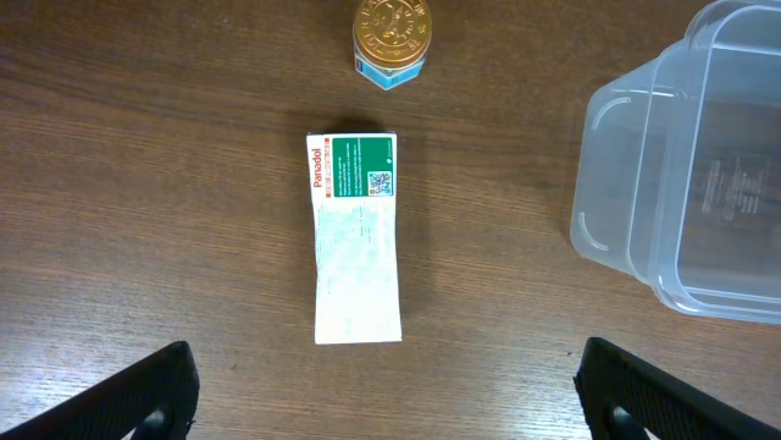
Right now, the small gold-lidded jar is 6.6 inches from the gripper tips.
